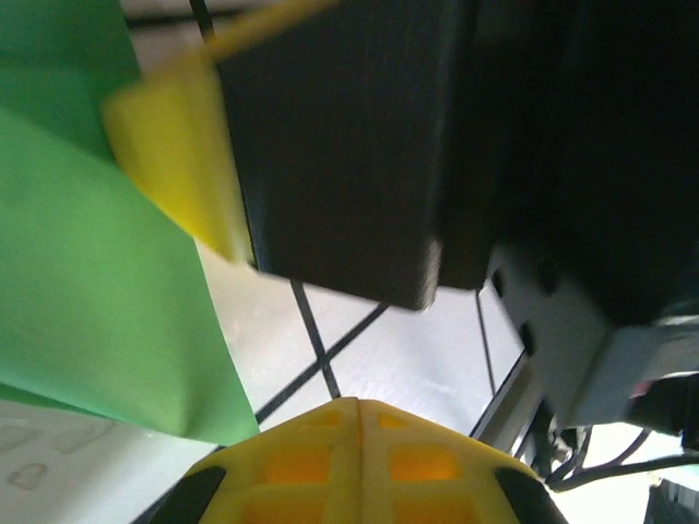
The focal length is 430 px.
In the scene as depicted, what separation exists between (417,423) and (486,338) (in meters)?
0.160

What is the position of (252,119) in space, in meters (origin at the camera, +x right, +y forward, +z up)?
(-0.013, 0.060, 0.020)

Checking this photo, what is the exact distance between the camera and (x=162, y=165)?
0.075 meters

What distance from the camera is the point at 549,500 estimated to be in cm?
5.7

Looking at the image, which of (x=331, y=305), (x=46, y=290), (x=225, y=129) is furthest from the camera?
(x=331, y=305)

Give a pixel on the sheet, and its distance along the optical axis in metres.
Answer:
(98, 285), 0.088 metres

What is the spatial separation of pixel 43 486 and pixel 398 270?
8.1 cm

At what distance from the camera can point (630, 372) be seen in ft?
0.209

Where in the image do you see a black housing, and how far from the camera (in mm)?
(339, 142), 62 mm

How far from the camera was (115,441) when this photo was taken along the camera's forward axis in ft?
0.305

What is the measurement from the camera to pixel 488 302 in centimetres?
22.6

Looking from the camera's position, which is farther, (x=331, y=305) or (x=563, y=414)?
(x=331, y=305)

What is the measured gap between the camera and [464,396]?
0.698 ft

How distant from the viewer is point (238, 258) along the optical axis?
0.249 ft

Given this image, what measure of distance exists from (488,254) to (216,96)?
5.5 centimetres

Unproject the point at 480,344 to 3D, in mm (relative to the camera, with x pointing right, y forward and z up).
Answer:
(68, 221, -41)

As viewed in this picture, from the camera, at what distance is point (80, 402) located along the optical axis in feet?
0.286

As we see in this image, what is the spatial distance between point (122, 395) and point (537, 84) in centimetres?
10.0

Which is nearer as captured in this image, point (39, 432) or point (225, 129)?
point (225, 129)
